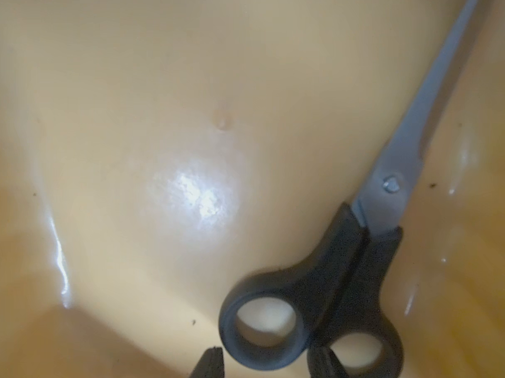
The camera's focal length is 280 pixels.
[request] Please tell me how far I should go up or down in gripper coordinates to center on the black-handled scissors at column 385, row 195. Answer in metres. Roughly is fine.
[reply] up: 0.05
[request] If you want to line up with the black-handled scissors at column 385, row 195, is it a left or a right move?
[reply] right
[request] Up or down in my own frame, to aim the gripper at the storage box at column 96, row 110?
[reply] up
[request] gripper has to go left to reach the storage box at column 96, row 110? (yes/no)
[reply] Yes
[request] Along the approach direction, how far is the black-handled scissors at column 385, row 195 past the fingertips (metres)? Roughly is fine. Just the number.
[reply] 0.02
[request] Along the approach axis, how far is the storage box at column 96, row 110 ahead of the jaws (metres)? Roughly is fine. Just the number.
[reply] 0.03
